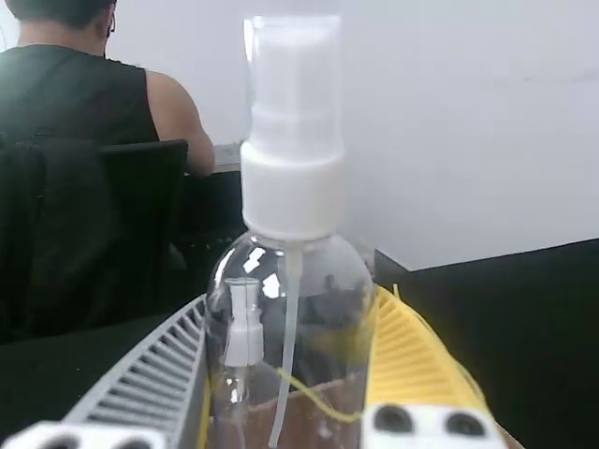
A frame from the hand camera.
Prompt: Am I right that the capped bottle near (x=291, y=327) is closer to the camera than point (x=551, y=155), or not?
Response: yes

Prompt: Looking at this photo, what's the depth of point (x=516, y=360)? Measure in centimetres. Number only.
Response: 37

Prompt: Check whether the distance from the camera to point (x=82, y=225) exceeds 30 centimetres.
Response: yes

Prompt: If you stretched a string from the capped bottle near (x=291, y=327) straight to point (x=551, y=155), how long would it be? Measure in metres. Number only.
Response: 0.83

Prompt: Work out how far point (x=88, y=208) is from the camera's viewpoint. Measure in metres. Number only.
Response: 0.54

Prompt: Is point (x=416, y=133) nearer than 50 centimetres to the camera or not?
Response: no

